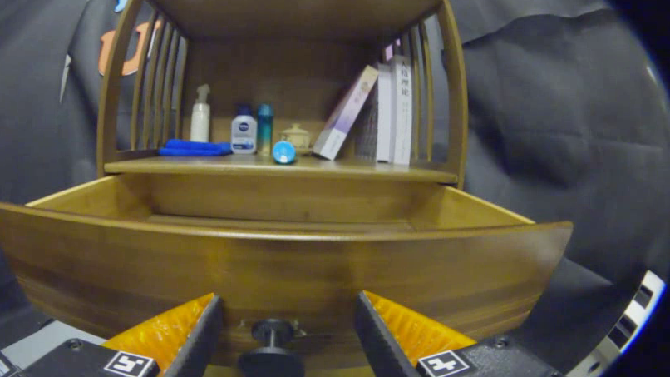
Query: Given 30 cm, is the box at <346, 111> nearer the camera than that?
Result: No.
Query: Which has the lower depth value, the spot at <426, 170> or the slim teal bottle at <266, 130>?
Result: The spot at <426, 170>.
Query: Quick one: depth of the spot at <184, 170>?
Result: 30.6 cm.
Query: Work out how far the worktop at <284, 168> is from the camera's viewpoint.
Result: 33.9 cm.
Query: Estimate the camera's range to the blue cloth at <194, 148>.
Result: 48.9 cm.
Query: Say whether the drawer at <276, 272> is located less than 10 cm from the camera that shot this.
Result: No.
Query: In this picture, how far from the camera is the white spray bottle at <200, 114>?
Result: 56.3 cm.
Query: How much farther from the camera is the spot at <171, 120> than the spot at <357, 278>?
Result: 38.9 cm.
